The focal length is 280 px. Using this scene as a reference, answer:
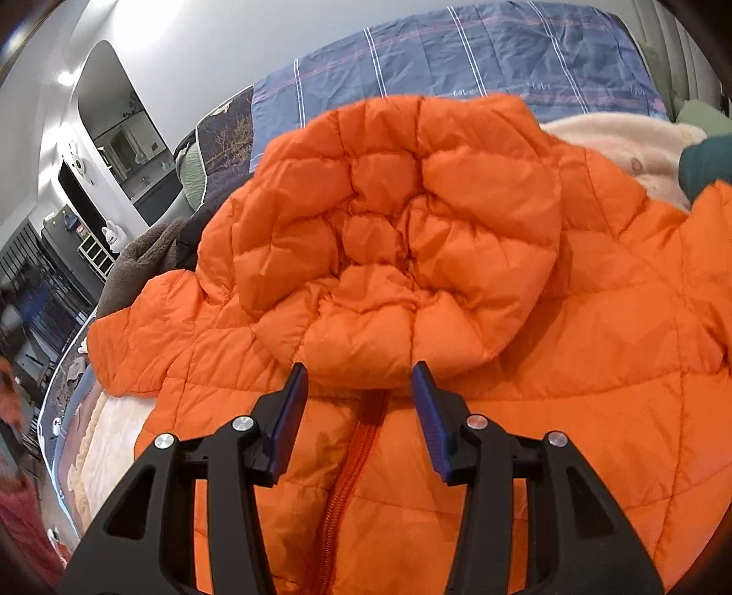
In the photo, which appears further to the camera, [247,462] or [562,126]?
[562,126]

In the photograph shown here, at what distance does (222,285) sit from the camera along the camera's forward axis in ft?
0.806

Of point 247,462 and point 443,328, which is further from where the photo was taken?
point 443,328

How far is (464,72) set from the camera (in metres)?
0.575

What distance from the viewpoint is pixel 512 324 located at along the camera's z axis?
12.3cm

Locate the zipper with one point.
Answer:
[347, 480]

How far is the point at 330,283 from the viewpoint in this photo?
175 millimetres

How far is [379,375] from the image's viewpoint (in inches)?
5.23

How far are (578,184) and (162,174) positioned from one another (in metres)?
3.446

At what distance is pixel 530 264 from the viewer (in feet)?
0.399

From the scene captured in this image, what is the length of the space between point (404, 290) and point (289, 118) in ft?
3.194

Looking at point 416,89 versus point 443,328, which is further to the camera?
point 416,89

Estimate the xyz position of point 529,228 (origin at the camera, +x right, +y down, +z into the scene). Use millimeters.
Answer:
(84, -37, 122)

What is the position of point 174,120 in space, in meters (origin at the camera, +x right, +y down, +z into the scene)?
(-1.138, -1.085, 1.126)

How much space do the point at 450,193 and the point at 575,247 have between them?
9.7 centimetres

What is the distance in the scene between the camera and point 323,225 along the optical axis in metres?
0.178

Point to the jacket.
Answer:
(525, 320)

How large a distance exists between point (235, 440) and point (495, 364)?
0.132 m

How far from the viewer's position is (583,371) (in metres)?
0.110
